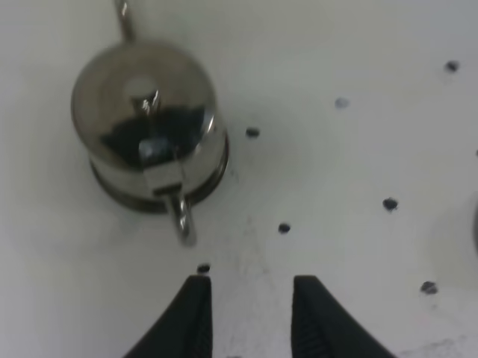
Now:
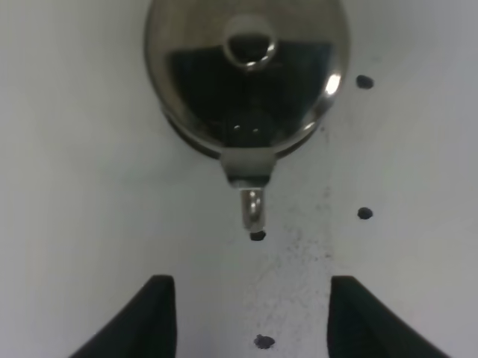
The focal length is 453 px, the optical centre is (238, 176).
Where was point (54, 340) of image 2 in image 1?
out of view
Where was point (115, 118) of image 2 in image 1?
[66, 206]
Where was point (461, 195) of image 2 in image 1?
[349, 195]
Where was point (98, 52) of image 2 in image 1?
[44, 160]
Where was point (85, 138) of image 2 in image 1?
[44, 229]
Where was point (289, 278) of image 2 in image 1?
[239, 299]
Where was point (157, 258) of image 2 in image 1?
[123, 314]
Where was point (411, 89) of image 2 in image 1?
[287, 129]
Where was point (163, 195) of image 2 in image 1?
[117, 258]
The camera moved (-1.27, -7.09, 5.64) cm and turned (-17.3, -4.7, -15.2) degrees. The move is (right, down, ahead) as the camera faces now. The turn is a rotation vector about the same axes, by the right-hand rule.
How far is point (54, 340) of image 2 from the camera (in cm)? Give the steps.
In image 1: out of view, so can't triangulate
Depth: about 27.7 cm
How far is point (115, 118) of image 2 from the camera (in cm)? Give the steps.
In image 1: (66, 206)
Lens distortion: small
With the camera's turn undone = (66, 206) rotated by (17.3, 4.7, 15.2) degrees = (118, 27)
Disparity in y = 27 - 118 = -91 px
Pixels from centre = 27 - 176 = -149 px
Depth = (focal length * move down - pixels from centre * move ahead) / disparity = (453 * (-7.09) - (-149) * 5.64) / (-91) = (-3211.77 - (-840.36)) / (-91) = -2371.41 / (-91) = 26.1 cm
